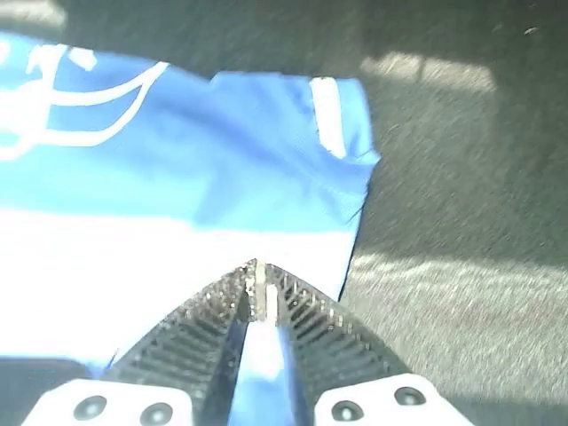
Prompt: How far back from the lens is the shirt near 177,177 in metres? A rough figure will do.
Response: ~0.23 m

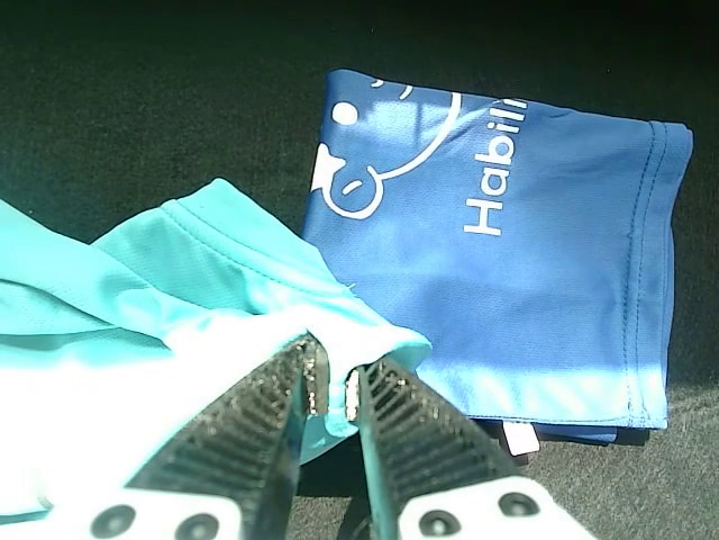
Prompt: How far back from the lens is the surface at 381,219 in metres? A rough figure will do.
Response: ~0.24 m

